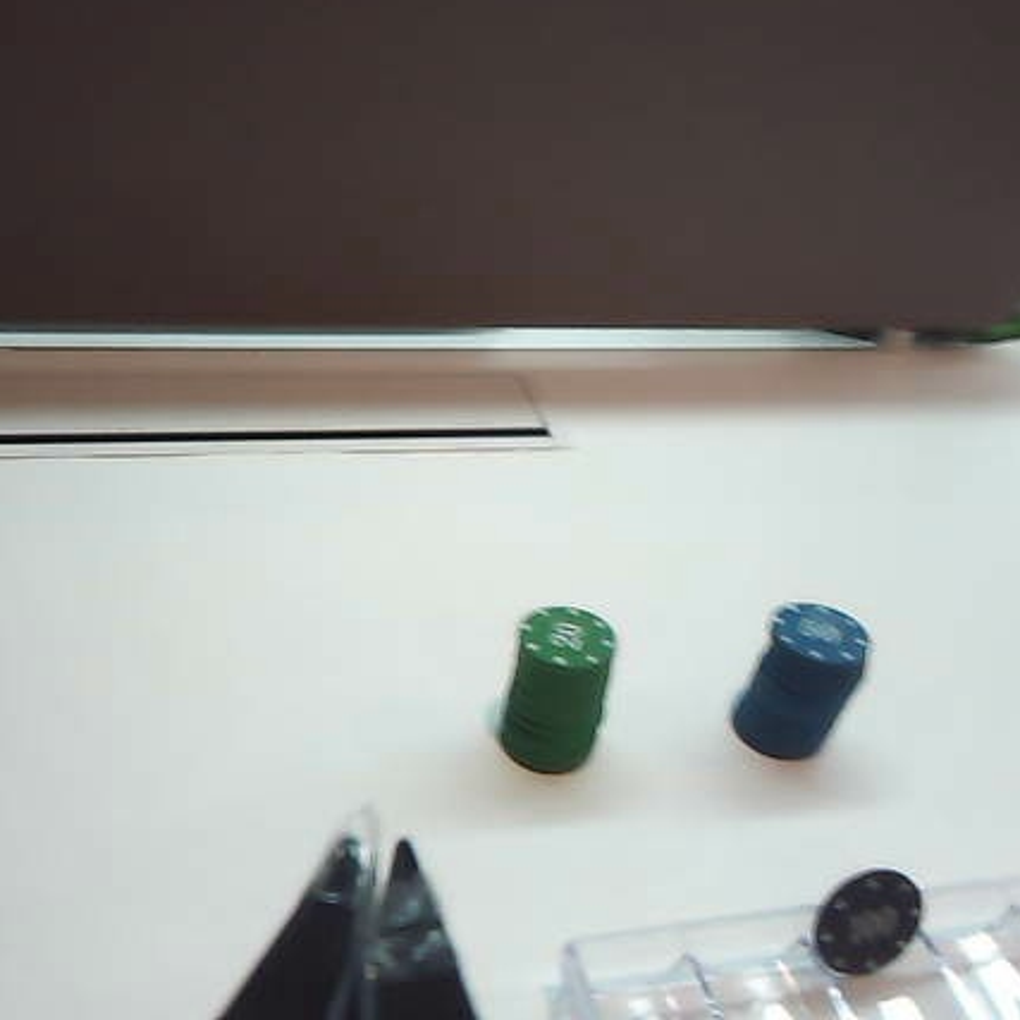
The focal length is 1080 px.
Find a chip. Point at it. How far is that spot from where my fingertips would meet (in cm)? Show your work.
Where the fingertips would meet: pixel (370, 884), depth ≈ 9.5 cm
Chip: pixel (868, 920), depth ≈ 34.5 cm
Forward = object depth − fingertip depth = 34.5 − 9.5 = 25.0 cm
Right of the fingertips ≈ 13.3 cm
Down from the fingertips ≈ 11.1 cm
Distance = √(forward² + right² + down²) = √(25.0² + 13.3² + 11.1²) = 30.4 cm
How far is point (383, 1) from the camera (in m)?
0.65
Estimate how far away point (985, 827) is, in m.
0.42
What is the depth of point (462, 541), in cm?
56.6
